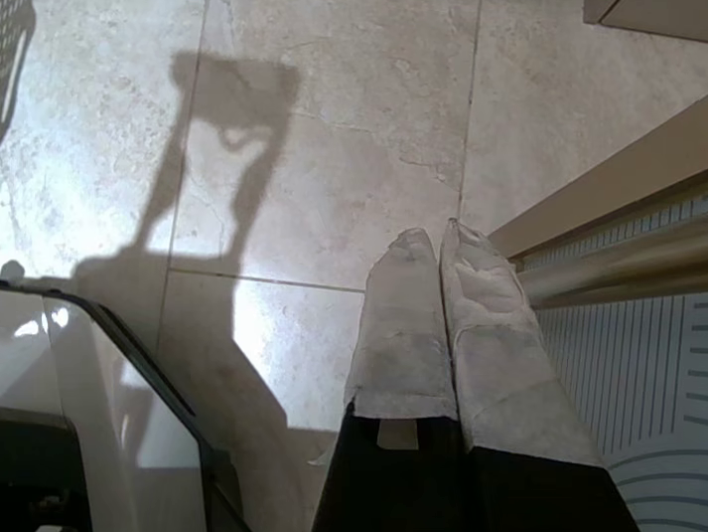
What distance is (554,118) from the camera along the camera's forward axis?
786 mm

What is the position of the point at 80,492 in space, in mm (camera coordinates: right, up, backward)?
(-210, -174, -497)

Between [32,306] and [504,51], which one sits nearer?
[32,306]

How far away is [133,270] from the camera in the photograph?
2.470 feet

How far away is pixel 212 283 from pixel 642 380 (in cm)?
51.4

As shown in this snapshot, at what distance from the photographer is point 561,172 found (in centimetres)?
77.9

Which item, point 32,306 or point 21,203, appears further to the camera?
point 21,203

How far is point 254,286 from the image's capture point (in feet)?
2.479

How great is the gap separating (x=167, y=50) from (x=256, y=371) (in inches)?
15.65

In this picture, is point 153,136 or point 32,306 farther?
point 153,136

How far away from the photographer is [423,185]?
0.774 m

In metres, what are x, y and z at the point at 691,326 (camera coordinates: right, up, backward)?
(0.176, -0.031, -0.324)

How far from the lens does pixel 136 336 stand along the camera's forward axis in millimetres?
746

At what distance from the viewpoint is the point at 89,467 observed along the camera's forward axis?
1.612ft

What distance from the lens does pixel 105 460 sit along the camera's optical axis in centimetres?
49.4

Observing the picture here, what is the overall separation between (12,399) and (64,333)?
0.204 feet

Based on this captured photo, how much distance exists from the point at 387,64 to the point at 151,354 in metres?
0.446

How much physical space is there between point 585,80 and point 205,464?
2.070 feet

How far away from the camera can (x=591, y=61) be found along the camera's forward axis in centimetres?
79.3

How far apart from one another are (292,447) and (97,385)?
295 mm

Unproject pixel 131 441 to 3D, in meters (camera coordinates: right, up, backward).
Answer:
(-0.170, -0.134, -0.497)
